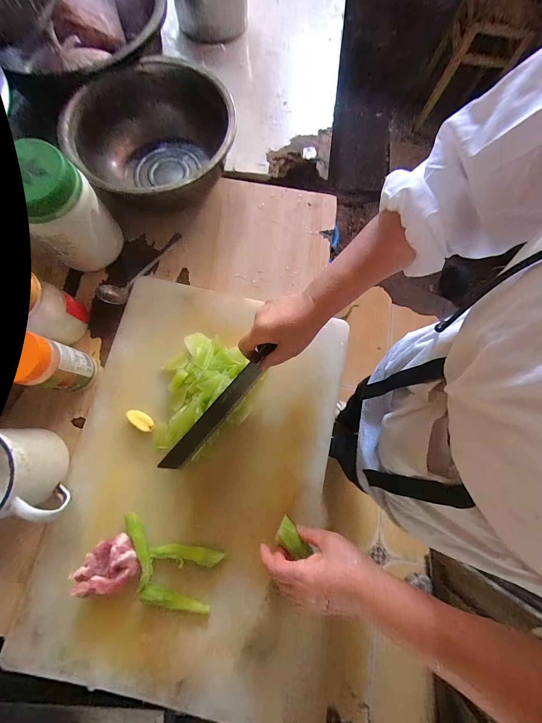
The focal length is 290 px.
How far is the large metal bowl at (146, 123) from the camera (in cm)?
48.9
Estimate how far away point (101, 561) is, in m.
0.359
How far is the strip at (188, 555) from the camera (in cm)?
39.2
